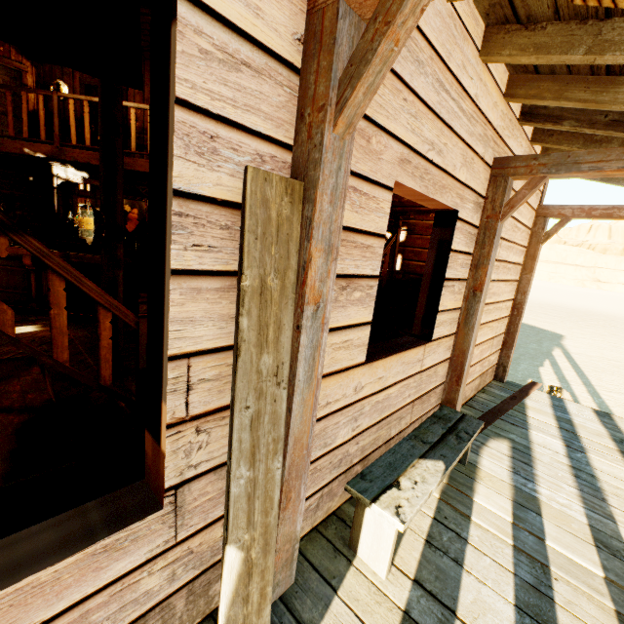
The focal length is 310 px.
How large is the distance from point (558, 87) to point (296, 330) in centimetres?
297

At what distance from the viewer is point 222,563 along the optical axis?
123 cm

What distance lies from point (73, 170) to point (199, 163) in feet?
26.7

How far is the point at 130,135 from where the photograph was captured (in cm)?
846

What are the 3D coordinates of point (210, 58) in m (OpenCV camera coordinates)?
(-0.31, -0.78, 0.96)

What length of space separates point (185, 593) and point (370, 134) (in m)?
2.32

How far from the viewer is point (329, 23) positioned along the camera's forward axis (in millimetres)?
1089

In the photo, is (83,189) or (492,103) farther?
(83,189)

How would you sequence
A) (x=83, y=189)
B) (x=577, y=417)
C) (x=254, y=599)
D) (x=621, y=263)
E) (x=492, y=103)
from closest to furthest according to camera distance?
(x=254, y=599) → (x=492, y=103) → (x=577, y=417) → (x=83, y=189) → (x=621, y=263)

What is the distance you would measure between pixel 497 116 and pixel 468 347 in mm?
2122

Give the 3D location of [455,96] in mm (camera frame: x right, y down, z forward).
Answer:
(973, -1461, 2111)

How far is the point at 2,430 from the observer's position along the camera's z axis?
1365 mm

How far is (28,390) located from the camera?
1.69 m

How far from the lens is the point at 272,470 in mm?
1279

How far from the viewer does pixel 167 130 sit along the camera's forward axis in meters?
0.96

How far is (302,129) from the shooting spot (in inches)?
47.6

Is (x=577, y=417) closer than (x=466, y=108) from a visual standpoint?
No

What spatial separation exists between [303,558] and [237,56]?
2.45m

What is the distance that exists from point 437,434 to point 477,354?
1.99 m

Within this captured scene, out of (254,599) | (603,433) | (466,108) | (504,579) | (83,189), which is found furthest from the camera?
(83,189)

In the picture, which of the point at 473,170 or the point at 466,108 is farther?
the point at 473,170

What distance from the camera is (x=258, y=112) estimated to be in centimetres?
111

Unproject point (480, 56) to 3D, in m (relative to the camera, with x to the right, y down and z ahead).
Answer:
(1.19, -1.82, 2.21)
